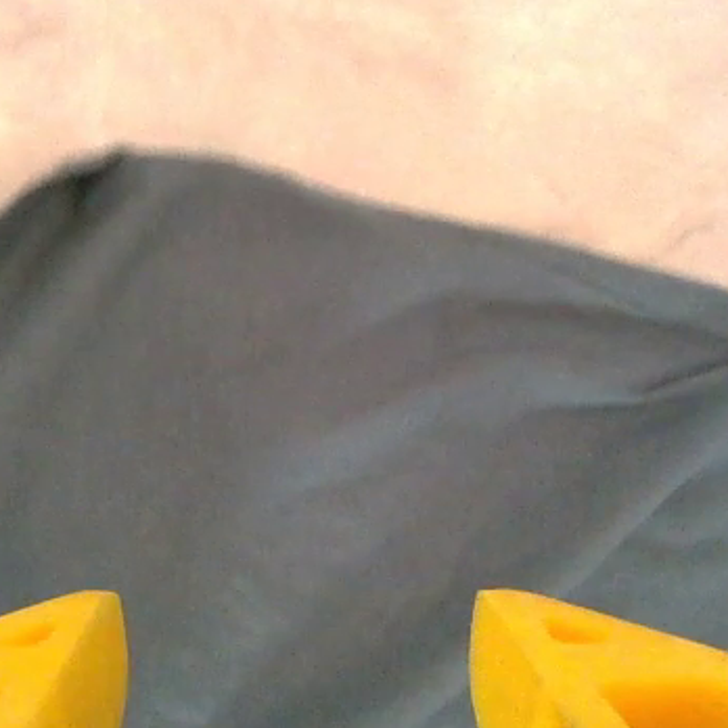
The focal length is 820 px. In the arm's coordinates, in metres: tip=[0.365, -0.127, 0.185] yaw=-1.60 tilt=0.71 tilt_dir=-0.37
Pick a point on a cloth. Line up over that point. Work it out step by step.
Cloth: pixel (264, 406)
Where the gripper would land: (141, 551)
Error right in the image ≈ 0.038 m
Error up in the image ≈ 0.045 m
Image right, in the arm's axes = (cos(yaw), sin(yaw)) = (cos(-1.60), sin(-1.60)) = (-0.029, -1.000)
Image up, in the arm's axes = (-sin(yaw), cos(yaw)) = (1.000, -0.029)
Move = error right × image right + error up × image up = 0.038 × (-0.029, -1.000) + 0.045 × (1.000, -0.029) = (0.044, -0.039) m
Target = tip + move = (0.365, -0.127) + (0.044, -0.039) = (0.409, -0.166) m
Distance to move = √(0.044² + (-0.039)²) = 0.059 m
Lined up already (within 0.02 m)? 0.059 ≥ 0.02, so no
